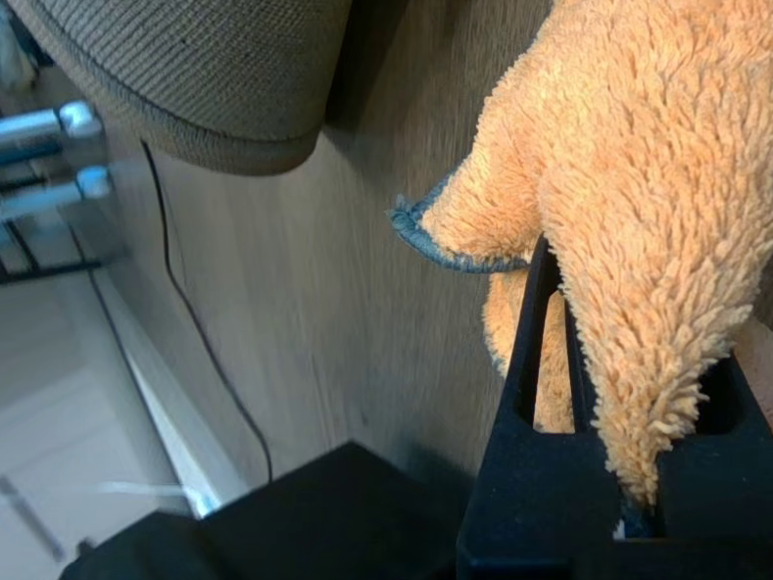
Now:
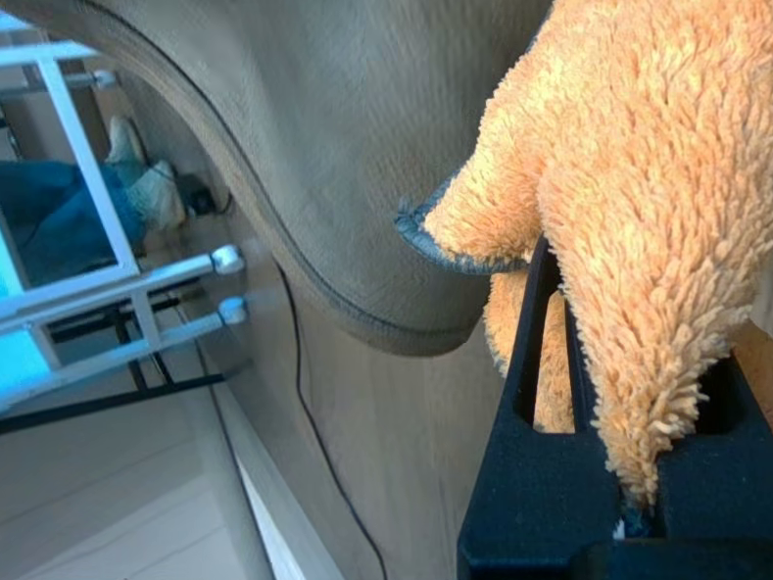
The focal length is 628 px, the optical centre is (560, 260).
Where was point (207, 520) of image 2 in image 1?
[95, 414]
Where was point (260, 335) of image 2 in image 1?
[127, 211]
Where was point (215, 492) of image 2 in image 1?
[103, 385]
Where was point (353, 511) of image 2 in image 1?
[237, 400]
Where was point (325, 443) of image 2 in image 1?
[204, 328]
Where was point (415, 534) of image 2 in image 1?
[295, 419]
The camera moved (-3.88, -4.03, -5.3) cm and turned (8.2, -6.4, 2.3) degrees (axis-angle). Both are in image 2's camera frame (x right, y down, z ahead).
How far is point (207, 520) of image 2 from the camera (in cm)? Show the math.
Match in image 1: (95, 414)
Lens distortion: too large to triangulate
Depth ≈ 192.0 cm
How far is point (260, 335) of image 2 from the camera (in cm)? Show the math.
Match in image 1: (127, 211)
Lens distortion: too large to triangulate
Depth ≈ 111.6 cm
